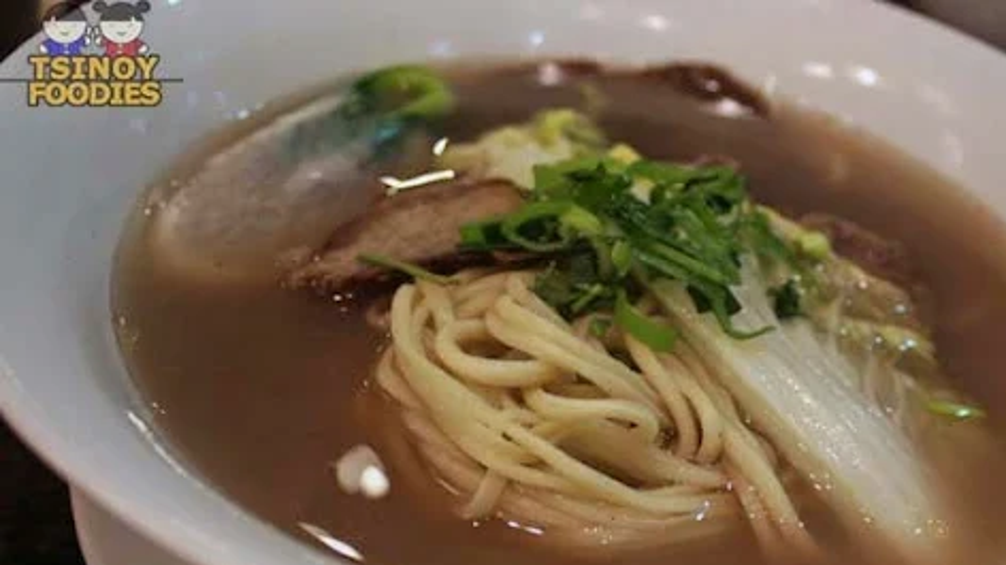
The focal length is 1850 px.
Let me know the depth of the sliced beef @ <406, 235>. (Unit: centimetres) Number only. 34.7
